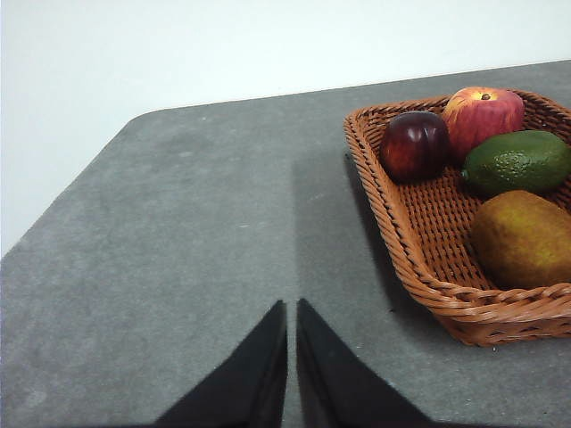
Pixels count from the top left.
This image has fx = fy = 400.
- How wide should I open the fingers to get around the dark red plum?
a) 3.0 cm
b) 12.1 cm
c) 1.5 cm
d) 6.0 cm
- d
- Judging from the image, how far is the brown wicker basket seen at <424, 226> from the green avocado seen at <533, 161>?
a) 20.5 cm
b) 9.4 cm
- b
